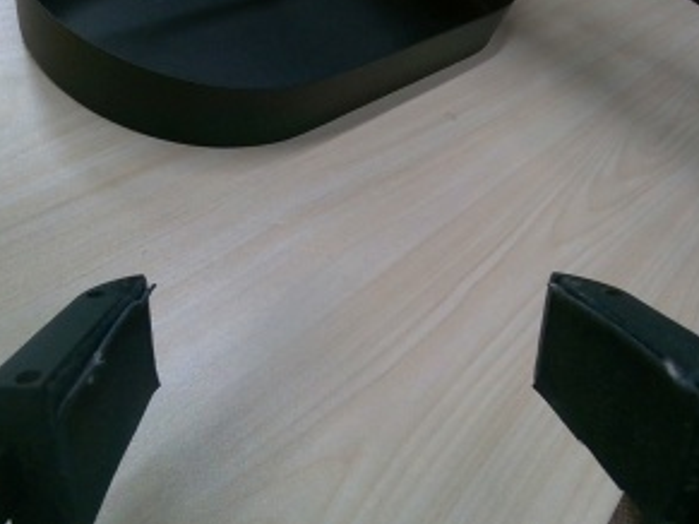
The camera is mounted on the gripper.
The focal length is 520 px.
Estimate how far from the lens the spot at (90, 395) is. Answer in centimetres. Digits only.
6.9
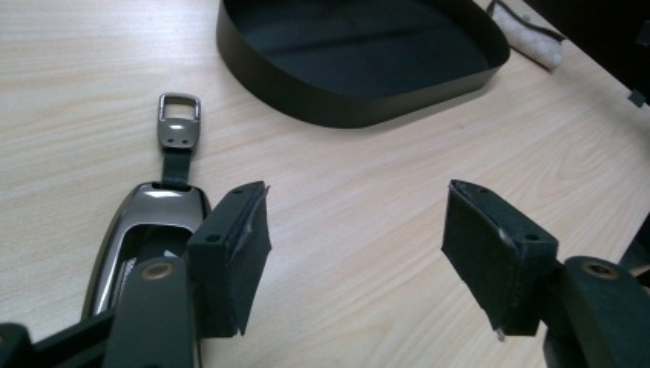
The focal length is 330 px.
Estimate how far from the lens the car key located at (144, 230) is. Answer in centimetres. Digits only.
12.8
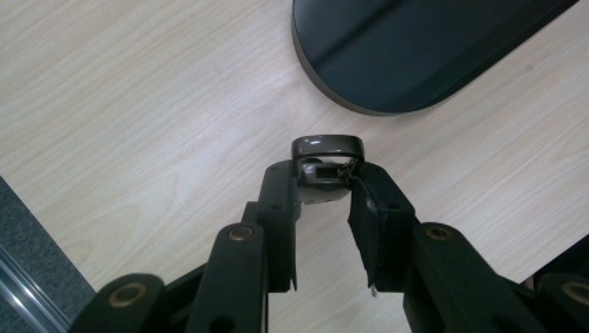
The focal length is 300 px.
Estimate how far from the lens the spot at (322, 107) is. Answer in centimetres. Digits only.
24.7
